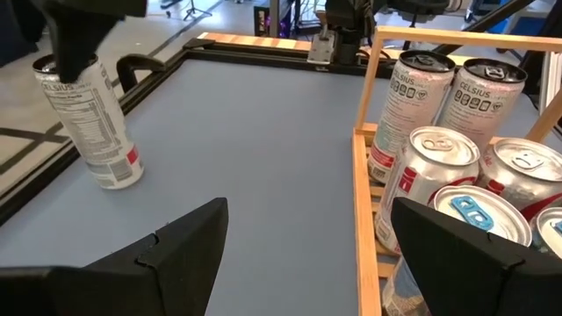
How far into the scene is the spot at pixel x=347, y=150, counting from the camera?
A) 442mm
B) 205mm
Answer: A
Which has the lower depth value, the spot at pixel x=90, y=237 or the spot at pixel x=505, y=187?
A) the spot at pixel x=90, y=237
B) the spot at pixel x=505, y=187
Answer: B
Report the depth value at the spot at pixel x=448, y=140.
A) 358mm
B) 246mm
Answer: B
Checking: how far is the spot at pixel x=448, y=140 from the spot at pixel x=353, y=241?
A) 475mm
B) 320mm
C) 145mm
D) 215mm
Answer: C
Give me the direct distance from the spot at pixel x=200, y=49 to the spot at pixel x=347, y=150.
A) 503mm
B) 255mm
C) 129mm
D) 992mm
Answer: A
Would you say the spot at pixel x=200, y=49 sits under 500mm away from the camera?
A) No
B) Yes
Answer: A
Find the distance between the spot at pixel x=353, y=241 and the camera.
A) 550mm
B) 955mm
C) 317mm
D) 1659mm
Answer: C
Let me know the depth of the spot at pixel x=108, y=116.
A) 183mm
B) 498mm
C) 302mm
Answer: C
